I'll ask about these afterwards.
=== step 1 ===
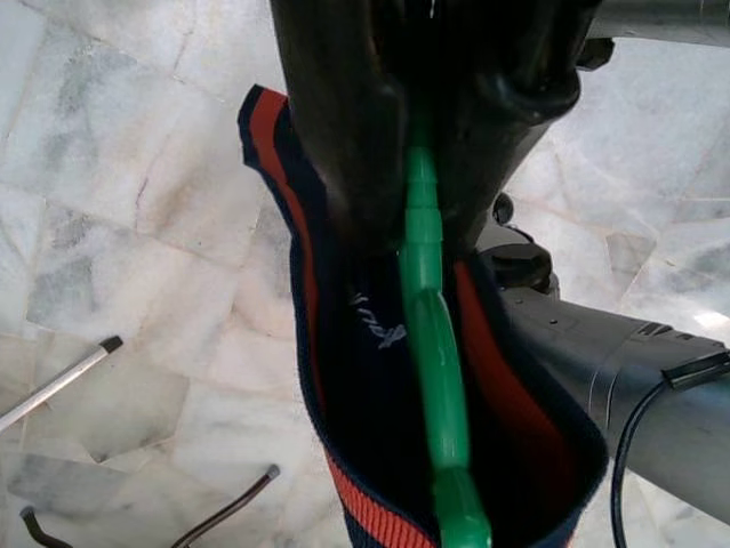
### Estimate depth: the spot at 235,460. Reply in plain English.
Maybe 100.6 centimetres.

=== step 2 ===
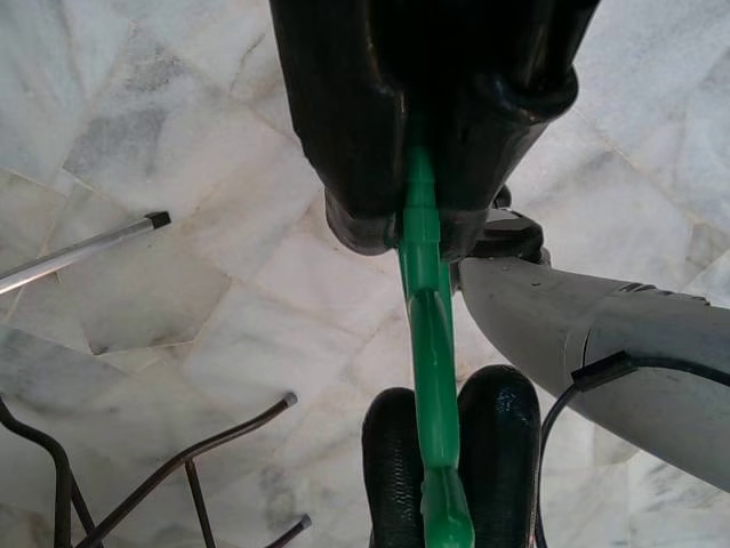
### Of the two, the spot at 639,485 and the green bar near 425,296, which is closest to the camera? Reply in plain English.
The green bar near 425,296 is the nearer one.

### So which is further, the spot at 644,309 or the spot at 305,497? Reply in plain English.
The farther one is the spot at 305,497.

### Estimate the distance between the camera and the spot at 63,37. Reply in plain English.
I'd say 65.4 centimetres.

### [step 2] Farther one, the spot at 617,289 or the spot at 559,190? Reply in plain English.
Farther: the spot at 559,190

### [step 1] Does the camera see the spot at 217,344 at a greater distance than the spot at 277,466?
No.

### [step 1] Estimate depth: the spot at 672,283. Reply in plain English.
I'd estimate 84.0 centimetres.

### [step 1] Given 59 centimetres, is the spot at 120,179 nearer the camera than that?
No.

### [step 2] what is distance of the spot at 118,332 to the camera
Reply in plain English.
Approximately 86.3 centimetres.

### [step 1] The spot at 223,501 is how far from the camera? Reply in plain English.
Roughly 105.8 centimetres from the viewpoint.

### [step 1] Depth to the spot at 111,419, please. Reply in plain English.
Estimated at 94.9 centimetres.

